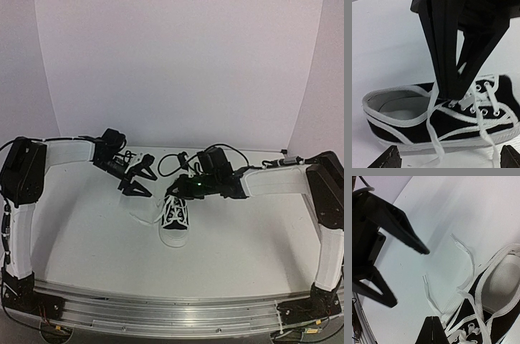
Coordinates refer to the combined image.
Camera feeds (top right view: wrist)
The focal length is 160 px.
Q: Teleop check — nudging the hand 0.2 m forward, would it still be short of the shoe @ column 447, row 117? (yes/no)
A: No.
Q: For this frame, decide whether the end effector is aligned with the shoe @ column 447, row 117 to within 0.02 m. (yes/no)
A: No.
